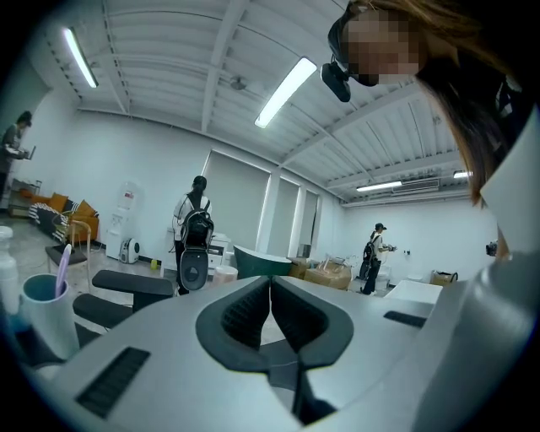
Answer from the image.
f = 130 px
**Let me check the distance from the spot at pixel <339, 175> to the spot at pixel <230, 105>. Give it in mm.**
4694mm.

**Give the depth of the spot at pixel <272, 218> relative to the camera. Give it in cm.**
486.1cm.

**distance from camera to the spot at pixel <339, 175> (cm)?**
490.4cm.

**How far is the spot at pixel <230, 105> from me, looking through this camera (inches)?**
100.0in.

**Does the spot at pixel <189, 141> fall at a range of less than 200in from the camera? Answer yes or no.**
Yes.

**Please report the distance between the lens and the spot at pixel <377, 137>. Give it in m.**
2.472m.

